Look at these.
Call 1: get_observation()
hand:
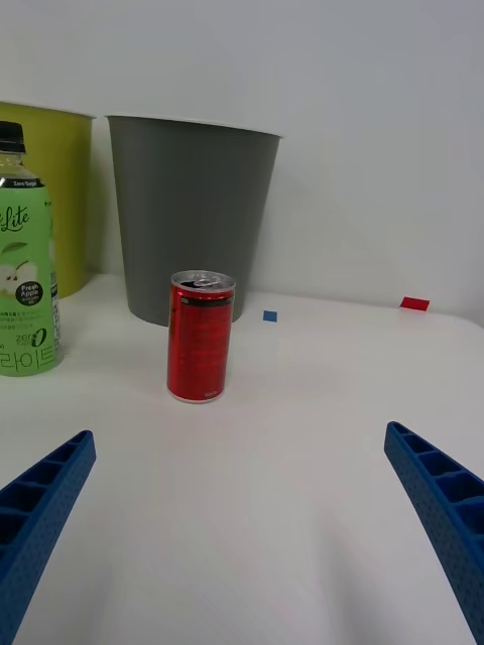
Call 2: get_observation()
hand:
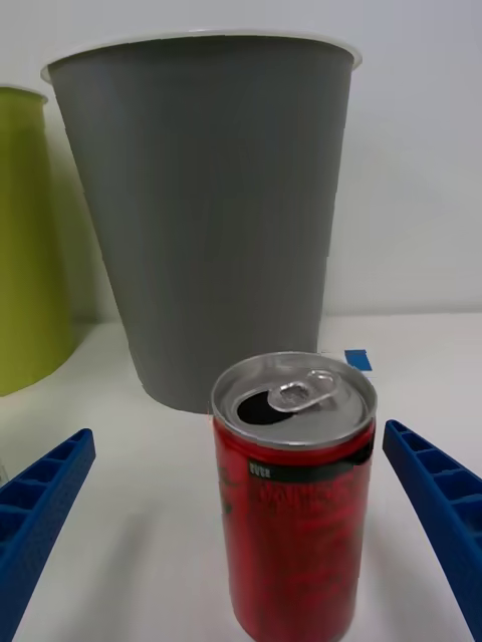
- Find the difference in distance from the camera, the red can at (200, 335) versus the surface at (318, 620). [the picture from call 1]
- 4.8in
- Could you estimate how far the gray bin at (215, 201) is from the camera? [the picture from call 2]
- 8.6in
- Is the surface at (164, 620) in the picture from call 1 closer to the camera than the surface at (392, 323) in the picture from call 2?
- yes
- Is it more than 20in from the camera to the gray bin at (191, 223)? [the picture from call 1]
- no
